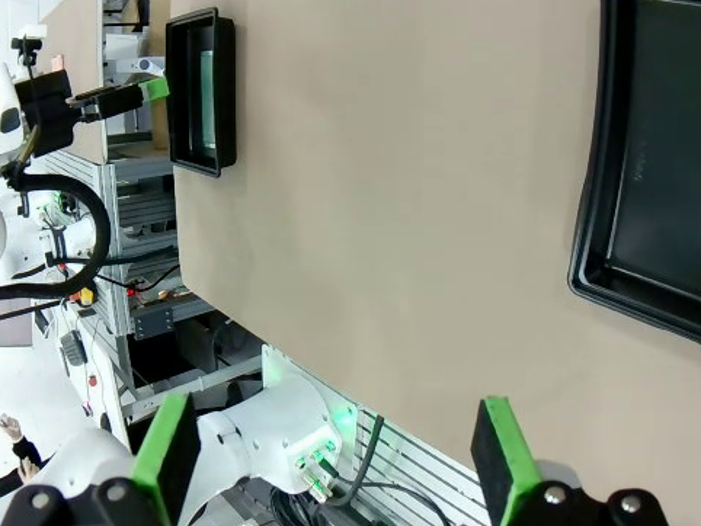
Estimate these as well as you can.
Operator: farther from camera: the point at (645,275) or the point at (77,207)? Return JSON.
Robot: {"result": "point at (77,207)"}
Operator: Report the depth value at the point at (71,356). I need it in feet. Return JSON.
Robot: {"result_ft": 6.8}
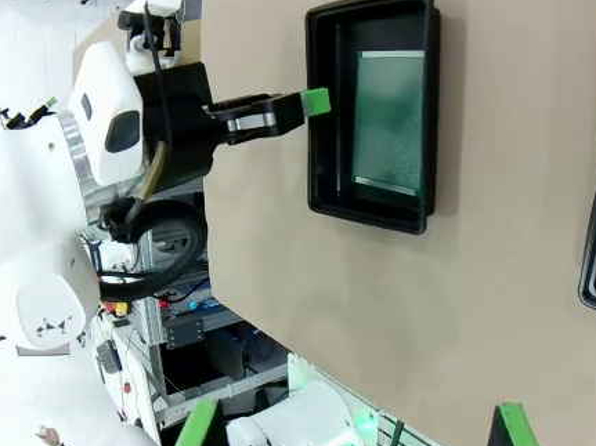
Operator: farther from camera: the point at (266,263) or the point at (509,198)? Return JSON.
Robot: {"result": "point at (266,263)"}
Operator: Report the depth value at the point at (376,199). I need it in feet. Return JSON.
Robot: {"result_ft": 1.4}
